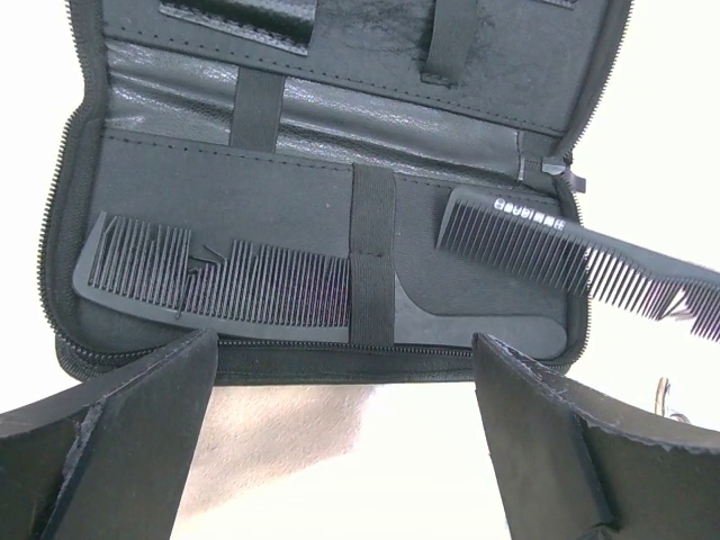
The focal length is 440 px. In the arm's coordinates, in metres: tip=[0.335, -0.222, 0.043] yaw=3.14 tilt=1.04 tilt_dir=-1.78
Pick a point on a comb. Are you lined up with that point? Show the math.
Comb: at (263, 291)
Going straight down, the gripper lands at: (327, 345)
Offset right in the image ≈ -0.025 m
Offset up in the image ≈ 0.020 m
Image right, in the arm's axes = (cos(yaw), sin(yaw)) = (cos(3.14), sin(3.14)) = (-1.000, 0.002)
Image up, in the arm's axes = (-sin(yaw), cos(yaw)) = (-0.002, -1.000)
Move = offset right * image right + offset up * image up = -0.025 * (-1.000, 0.002) + 0.020 * (-0.002, -1.000) = (0.025, -0.020) m
Target = tip + move = (0.335, -0.222) + (0.025, -0.020) = (0.360, -0.242) m
Length of the move = sqrt(0.025^2 + (-0.020)^2) = 0.032 m
Lined up (within 0.02 m)? 0.032 >= 0.02, so no
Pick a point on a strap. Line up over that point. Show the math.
Strap: at (374, 182)
Going straight down, the gripper lands at: (327, 345)
Offset right in the image ≈ 0.020 m
Offset up in the image ≈ 0.068 m
Image right, in the arm's axes = (cos(yaw), sin(yaw)) = (cos(3.14), sin(3.14)) = (-1.000, 0.002)
Image up, in the arm's axes = (-sin(yaw), cos(yaw)) = (-0.002, -1.000)
Move = offset right * image right + offset up * image up = 0.020 * (-1.000, 0.002) + 0.068 * (-0.002, -1.000) = (-0.020, -0.068) m
Target = tip + move = (0.335, -0.222) + (-0.020, -0.068) = (0.315, -0.290) m
Length of the move = sqrt((-0.020)^2 + (-0.068)^2) = 0.071 m
Already lined up (within 0.02 m)? 0.071 >= 0.02, so no
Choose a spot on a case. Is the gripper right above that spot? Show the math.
Case: at (266, 156)
Going straight down, the gripper lands at: (327, 345)
Offset right in the image ≈ -0.025 m
Offset up in the image ≈ 0.075 m
Image right, in the arm's axes = (cos(yaw), sin(yaw)) = (cos(3.14), sin(3.14)) = (-1.000, 0.002)
Image up, in the arm's axes = (-sin(yaw), cos(yaw)) = (-0.002, -1.000)
Move = offset right * image right + offset up * image up = -0.025 * (-1.000, 0.002) + 0.075 * (-0.002, -1.000) = (0.025, -0.075) m
Target = tip + move = (0.335, -0.222) + (0.025, -0.075) = (0.360, -0.297) m
Length of the move = sqrt(0.025^2 + (-0.075)^2) = 0.079 m
Lined up (within 0.02 m)? 0.079 >= 0.02, so no
